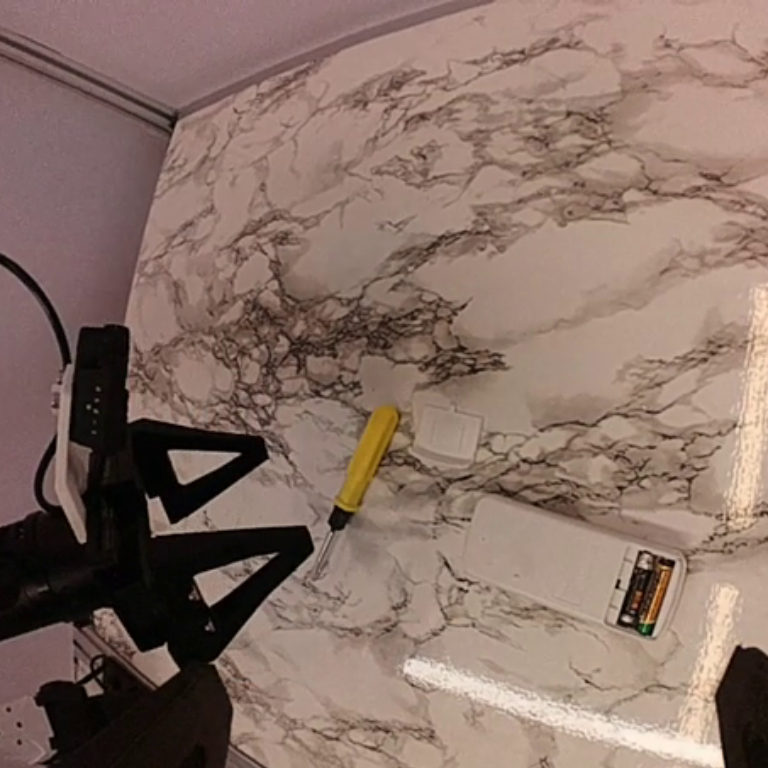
Query: If you had to nudge the screwdriver seen at (x=377, y=439) into the gripper's reach, which direction, left or right, in the camera frame would you nudge it?
Result: Right.
Query: Drawing a vertical line through the dark battery seen at (x=643, y=563), how many of the screwdriver seen at (x=377, y=439) and the dark battery seen at (x=643, y=563) lie strictly to its left in the picture: one or none?
Result: One.
